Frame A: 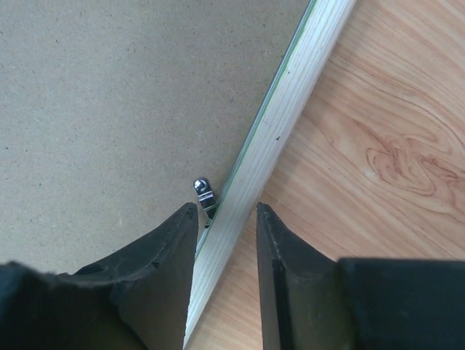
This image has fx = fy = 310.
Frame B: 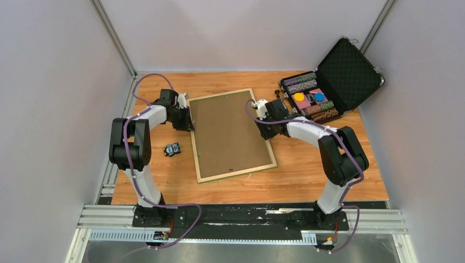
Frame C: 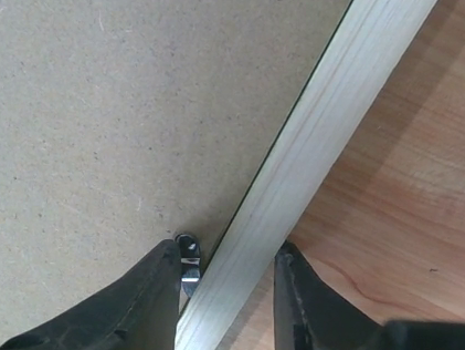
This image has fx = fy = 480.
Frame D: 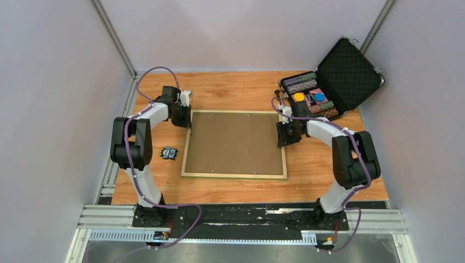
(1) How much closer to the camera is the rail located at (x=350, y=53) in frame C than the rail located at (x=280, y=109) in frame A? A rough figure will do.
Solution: 0.03 metres.
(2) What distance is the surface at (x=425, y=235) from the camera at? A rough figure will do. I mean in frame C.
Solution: 0.14 metres.
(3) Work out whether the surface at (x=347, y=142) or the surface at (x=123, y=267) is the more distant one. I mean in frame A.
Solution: The surface at (x=347, y=142).
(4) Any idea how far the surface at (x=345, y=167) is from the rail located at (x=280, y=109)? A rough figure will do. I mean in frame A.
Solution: 0.05 metres.
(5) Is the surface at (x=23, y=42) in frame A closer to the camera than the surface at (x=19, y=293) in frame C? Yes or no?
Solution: Yes.
